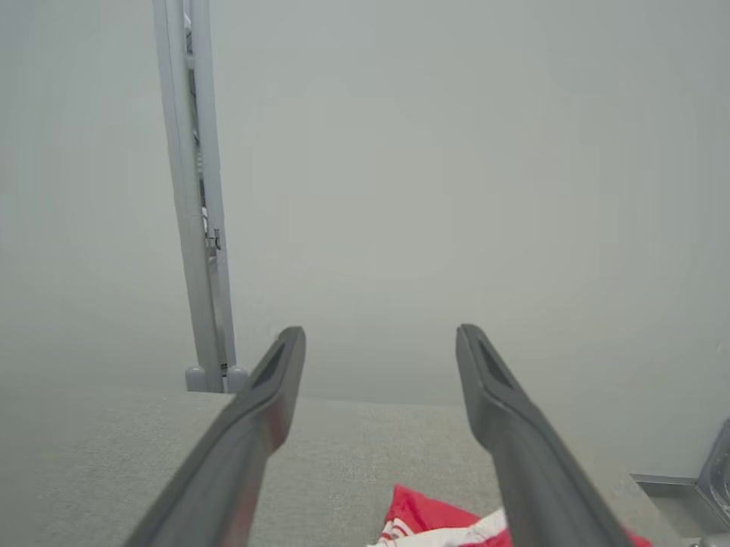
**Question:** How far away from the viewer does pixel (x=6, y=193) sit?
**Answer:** 67.7 cm

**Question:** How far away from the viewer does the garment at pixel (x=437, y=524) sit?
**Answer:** 23.2 cm

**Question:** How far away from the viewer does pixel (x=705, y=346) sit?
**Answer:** 66.6 cm

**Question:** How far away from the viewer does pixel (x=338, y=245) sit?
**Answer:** 67.3 cm

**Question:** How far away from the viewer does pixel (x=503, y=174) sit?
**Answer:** 63.7 cm

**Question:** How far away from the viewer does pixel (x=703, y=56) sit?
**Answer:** 58.0 cm

